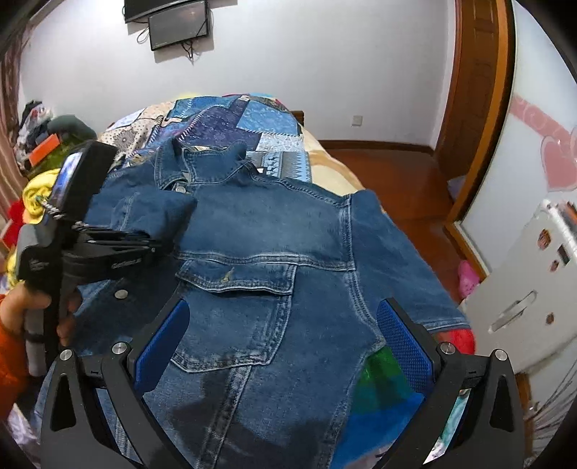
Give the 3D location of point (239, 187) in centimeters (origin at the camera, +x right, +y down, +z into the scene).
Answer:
(-6.8, -8.4, 35.0)

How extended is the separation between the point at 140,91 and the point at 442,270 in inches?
82.76

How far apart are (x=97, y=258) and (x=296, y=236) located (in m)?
0.211

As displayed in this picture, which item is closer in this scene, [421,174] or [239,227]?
[239,227]

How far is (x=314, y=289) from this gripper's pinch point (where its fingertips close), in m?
0.092

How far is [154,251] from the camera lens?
206 millimetres

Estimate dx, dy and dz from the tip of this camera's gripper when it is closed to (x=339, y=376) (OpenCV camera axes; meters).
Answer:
(0.042, 0.067, 0.011)

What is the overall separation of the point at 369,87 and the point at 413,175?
0.751 m

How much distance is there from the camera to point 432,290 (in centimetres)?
22.4

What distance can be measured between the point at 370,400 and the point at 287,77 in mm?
1627

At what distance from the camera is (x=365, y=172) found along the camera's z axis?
4.644 feet

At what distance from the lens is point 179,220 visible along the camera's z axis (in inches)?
11.24

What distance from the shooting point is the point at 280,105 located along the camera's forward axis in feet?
2.528

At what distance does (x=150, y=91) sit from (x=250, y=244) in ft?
5.153

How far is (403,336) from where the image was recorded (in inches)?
3.08

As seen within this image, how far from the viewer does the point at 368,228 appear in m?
0.253

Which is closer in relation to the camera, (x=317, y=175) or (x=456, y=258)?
(x=317, y=175)

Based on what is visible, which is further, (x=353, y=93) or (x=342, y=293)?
(x=353, y=93)

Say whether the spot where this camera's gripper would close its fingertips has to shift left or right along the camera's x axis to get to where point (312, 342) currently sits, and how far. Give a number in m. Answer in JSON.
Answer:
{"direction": "right", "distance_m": 0.023}

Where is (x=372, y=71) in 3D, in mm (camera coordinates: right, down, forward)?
(664, -1230, 1181)

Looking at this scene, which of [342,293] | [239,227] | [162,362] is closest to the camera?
[162,362]

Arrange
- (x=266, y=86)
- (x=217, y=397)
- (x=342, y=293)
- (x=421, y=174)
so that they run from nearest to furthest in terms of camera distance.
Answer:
1. (x=217, y=397)
2. (x=342, y=293)
3. (x=266, y=86)
4. (x=421, y=174)

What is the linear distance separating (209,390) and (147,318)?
0.105 metres

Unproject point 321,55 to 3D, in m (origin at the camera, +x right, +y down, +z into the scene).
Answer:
(0.265, -1.231, 1.097)

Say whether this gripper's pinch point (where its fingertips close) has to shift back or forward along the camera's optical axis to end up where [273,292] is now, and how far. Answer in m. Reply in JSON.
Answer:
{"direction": "forward", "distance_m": 0.080}

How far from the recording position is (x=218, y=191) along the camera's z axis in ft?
1.123

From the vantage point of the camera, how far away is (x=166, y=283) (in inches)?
8.68
